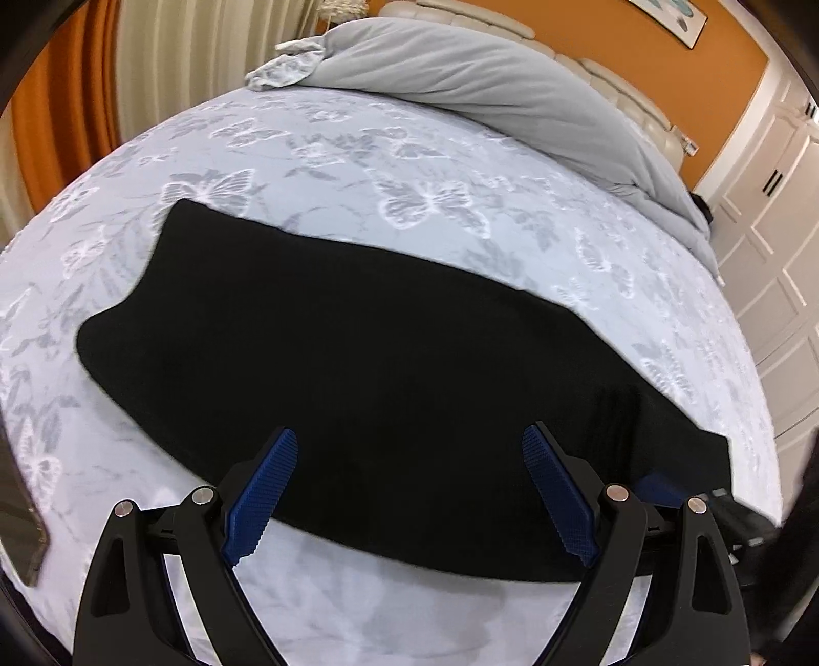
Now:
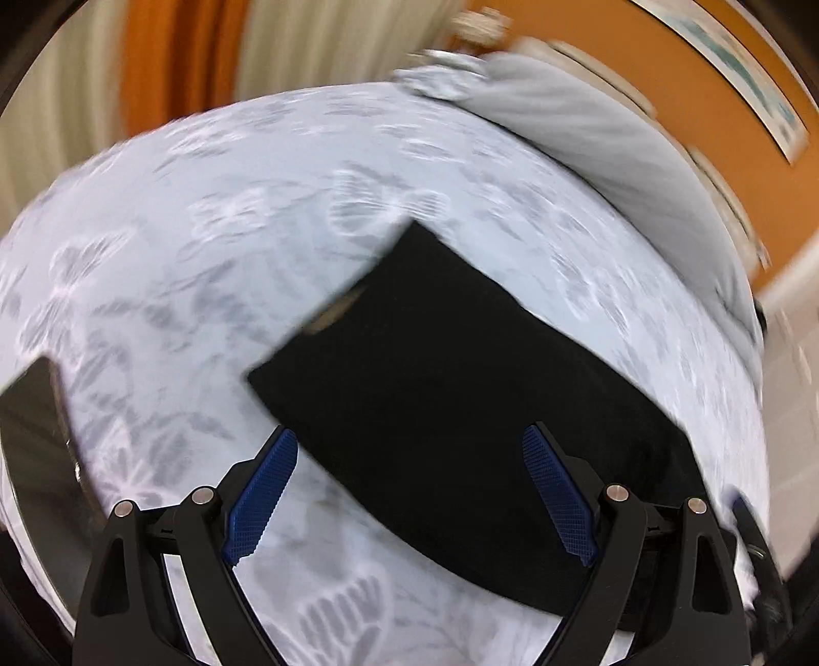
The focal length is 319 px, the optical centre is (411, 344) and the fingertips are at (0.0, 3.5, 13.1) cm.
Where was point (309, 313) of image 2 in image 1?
[121, 301]
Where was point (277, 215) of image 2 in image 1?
[111, 240]
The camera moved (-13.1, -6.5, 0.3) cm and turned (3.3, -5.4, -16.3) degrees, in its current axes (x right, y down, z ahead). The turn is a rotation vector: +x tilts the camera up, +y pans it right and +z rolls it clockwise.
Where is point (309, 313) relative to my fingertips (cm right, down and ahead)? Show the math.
In image 1: (121, 301)
Lens distortion: too large to triangulate
Estimated depth: about 19.6 cm
Right of the camera: about -6.5 cm
Down from the camera: about -2.0 cm
From the fingertips = (right, down, depth) - fingertips = (-6.5, -2.0, 19.6) - (0.0, 3.5, 13.1) = (-6.5, -5.5, 6.5) cm
Between the fingers? no
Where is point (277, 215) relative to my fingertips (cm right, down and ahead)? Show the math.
In image 1: (111, 240)
Lens distortion: too large to triangulate
Estimated depth: about 22.8 cm
Right of the camera: about -11.0 cm
Down from the camera: about -10.5 cm
From the fingertips = (right, down, depth) - fingertips = (-11.0, -10.5, 22.8) - (0.0, 3.5, 13.1) = (-11.0, -14.0, 9.7) cm
Between the fingers? no
